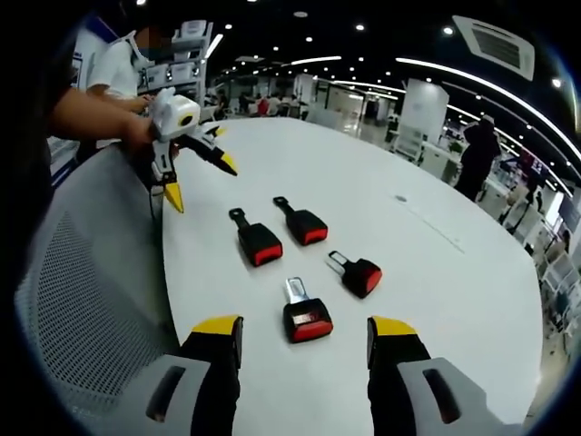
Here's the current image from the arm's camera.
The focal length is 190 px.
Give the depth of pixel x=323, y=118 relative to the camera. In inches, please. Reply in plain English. About 61.7 inches.
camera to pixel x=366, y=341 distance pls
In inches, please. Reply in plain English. I'd estimate 7.8 inches.
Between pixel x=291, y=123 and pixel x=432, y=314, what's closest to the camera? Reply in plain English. Pixel x=432, y=314 is closer.
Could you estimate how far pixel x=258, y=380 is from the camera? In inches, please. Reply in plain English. The camera is 6.0 inches from pixel x=258, y=380.
